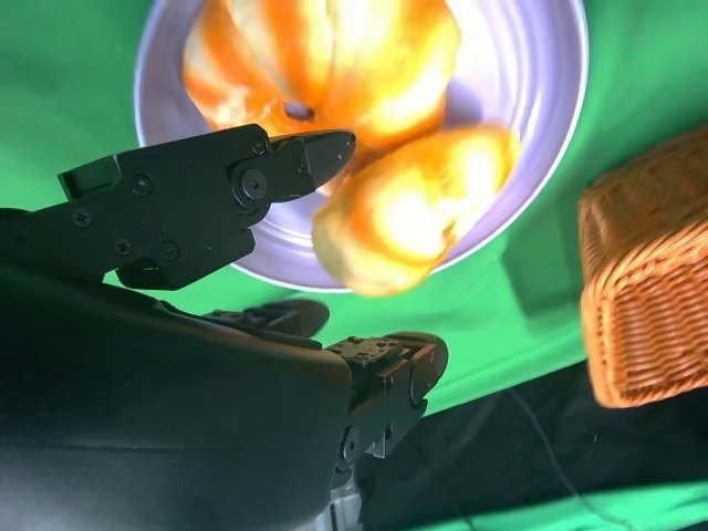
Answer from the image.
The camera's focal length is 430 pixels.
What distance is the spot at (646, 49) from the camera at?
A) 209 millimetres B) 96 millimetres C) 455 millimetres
A)
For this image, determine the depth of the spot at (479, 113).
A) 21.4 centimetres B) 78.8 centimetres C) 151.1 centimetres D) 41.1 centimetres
A)
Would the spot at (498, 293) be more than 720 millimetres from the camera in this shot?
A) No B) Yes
A)
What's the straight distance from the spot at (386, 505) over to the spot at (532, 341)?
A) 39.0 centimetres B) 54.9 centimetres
B)
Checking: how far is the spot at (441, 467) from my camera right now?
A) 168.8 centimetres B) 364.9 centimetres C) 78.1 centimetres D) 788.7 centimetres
C)
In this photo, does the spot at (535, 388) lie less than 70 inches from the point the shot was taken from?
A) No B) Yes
B)
